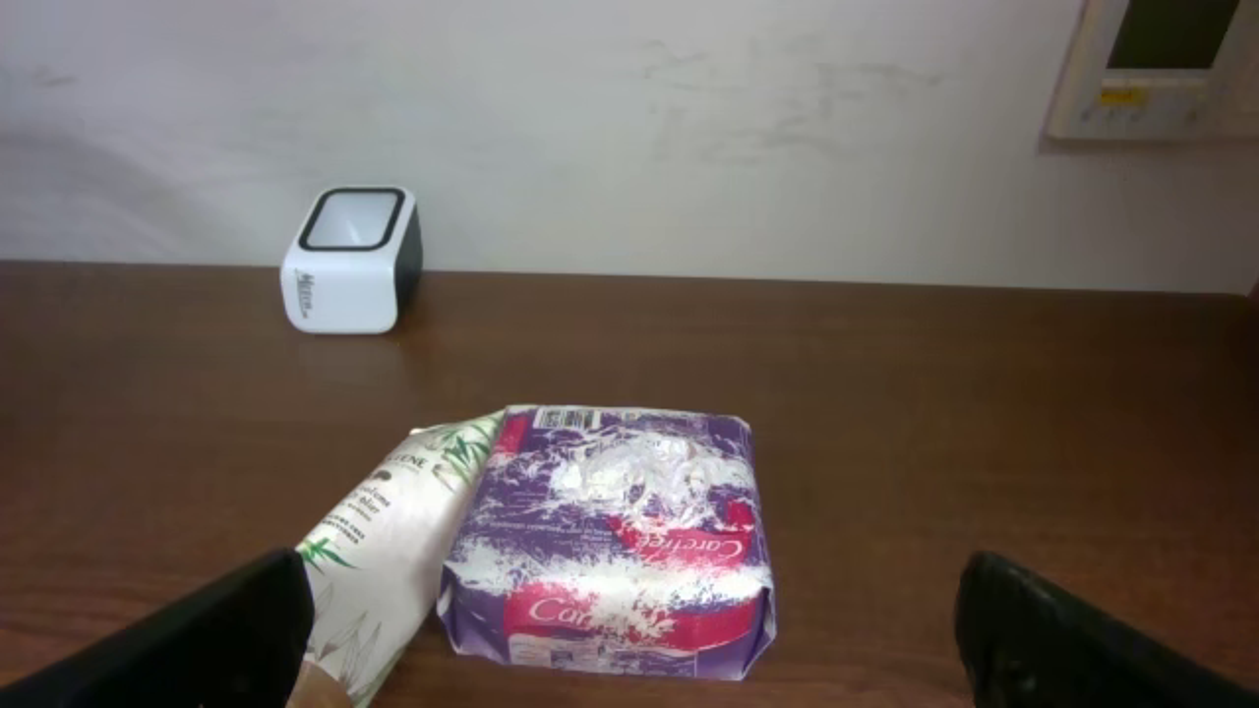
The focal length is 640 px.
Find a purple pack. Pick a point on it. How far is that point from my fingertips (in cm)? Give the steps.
Where the fingertips would meet: at (622, 585), depth ≈ 9.5 cm
Purple pack: at (604, 573), depth ≈ 24.1 cm
Forward = object depth - fingertip depth = 24.1 - 9.5 = 14.6 cm
Right of the fingertips ≈ -0.7 cm
Down from the fingertips ≈ 4.9 cm
Total distance = √(forward² + right² + down²) = √(14.6² + (-0.7)² + 4.9²) = 15.4 cm
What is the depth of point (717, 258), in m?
0.622
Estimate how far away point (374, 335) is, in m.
0.523
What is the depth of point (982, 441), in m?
0.408
